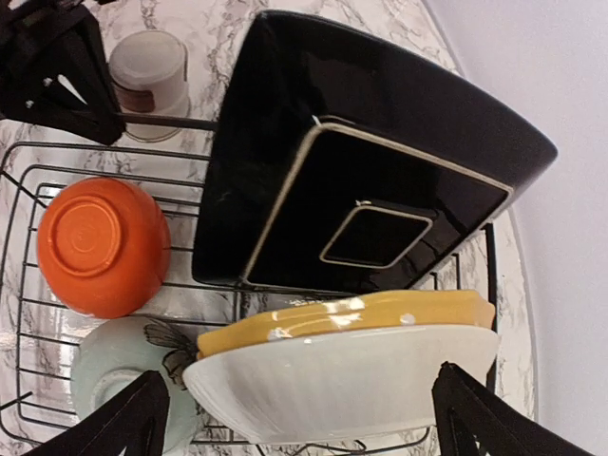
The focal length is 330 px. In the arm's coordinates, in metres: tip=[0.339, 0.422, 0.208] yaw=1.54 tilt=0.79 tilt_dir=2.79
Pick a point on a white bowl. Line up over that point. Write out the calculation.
White bowl: at (357, 384)
Where the gripper would land: (279, 374)
Error right in the image: about 0.030 m
Error up in the image: about -0.005 m
Image right, in the arm's axes = (cos(yaw), sin(yaw)) = (cos(1.54), sin(1.54)) = (0.031, 1.000)
Image up, in the arm's axes = (-sin(yaw), cos(yaw)) = (-1.000, 0.031)
Move = error right * image right + error up * image up = 0.030 * (0.031, 1.000) + (-0.005) * (-1.000, 0.031) = (0.006, 0.030) m
New position = tip + move = (0.339, 0.422) + (0.006, 0.030) = (0.345, 0.452) m
Distance to move = sqrt(0.006^2 + 0.030^2) = 0.031 m
Lined up to begin with (within 0.02 m)? 0.031 >= 0.02, so no
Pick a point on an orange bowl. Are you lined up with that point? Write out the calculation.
Orange bowl: at (104, 239)
Where the gripper would land: (279, 374)
Error right in the image: about -0.097 m
Error up in the image: about 0.067 m
Image right, in the arm's axes = (cos(yaw), sin(yaw)) = (cos(1.54), sin(1.54)) = (0.031, 1.000)
Image up, in the arm's axes = (-sin(yaw), cos(yaw)) = (-1.000, 0.031)
Move = error right * image right + error up * image up = -0.097 * (0.031, 1.000) + 0.067 * (-1.000, 0.031) = (-0.070, -0.095) m
New position = tip + move = (0.339, 0.422) + (-0.070, -0.095) = (0.269, 0.327) m
Distance to move = sqrt((-0.070)^2 + (-0.095)^2) = 0.118 m
Lined up (within 0.02 m)? 0.118 >= 0.02, so no
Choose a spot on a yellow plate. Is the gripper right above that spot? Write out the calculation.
Yellow plate: at (383, 309)
Where the gripper would land: (279, 374)
Error right in the image: about 0.037 m
Error up in the image: about 0.025 m
Image right, in the arm's axes = (cos(yaw), sin(yaw)) = (cos(1.54), sin(1.54)) = (0.031, 1.000)
Image up, in the arm's axes = (-sin(yaw), cos(yaw)) = (-1.000, 0.031)
Move = error right * image right + error up * image up = 0.037 * (0.031, 1.000) + 0.025 * (-1.000, 0.031) = (-0.024, 0.038) m
New position = tip + move = (0.339, 0.422) + (-0.024, 0.038) = (0.315, 0.460) m
Distance to move = sqrt((-0.024)^2 + 0.038^2) = 0.045 m
Lined up (within 0.02 m)? 0.045 >= 0.02, so no
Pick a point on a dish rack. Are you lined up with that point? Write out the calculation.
Dish rack: at (47, 332)
Where the gripper would land: (279, 374)
Error right in the image: about -0.171 m
Error up in the image: about -0.006 m (measured parallel to the ground, though from here the point appears above the landing spot)
Image right, in the arm's axes = (cos(yaw), sin(yaw)) = (cos(1.54), sin(1.54)) = (0.031, 1.000)
Image up, in the arm's axes = (-sin(yaw), cos(yaw)) = (-1.000, 0.031)
Move = error right * image right + error up * image up = -0.171 * (0.031, 1.000) + (-0.006) * (-1.000, 0.031) = (0.001, -0.171) m
New position = tip + move = (0.339, 0.422) + (0.001, -0.171) = (0.340, 0.251) m
Distance to move = sqrt(0.001^2 + (-0.171)^2) = 0.171 m
Lined up (within 0.02 m)? 0.171 >= 0.02, so no
